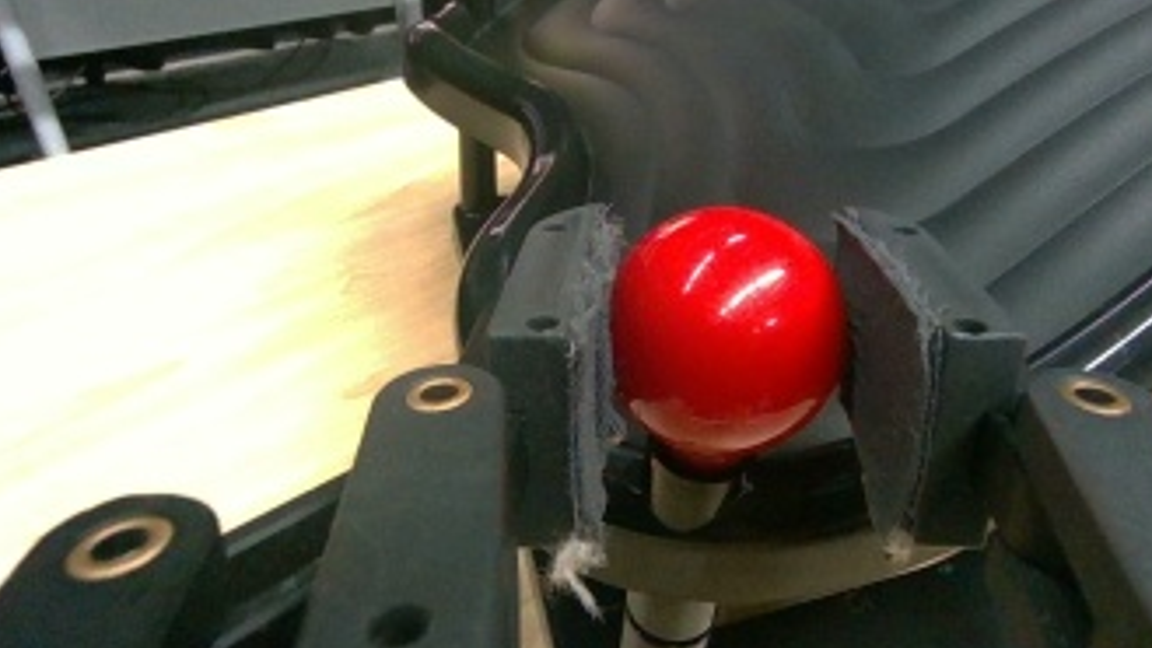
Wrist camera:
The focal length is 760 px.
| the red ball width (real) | 3 cm |
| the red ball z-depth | 9 cm |
